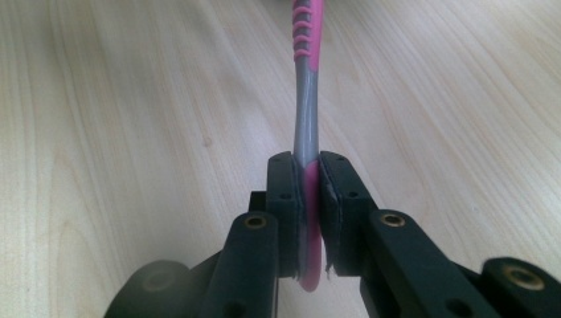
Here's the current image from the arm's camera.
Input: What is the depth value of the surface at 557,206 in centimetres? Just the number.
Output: 17.2
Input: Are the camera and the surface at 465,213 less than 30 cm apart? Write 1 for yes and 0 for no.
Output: 1
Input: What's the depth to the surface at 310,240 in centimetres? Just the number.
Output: 8.5
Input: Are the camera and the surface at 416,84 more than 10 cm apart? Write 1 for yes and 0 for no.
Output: 1
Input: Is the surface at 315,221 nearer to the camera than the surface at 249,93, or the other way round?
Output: surface at 315,221
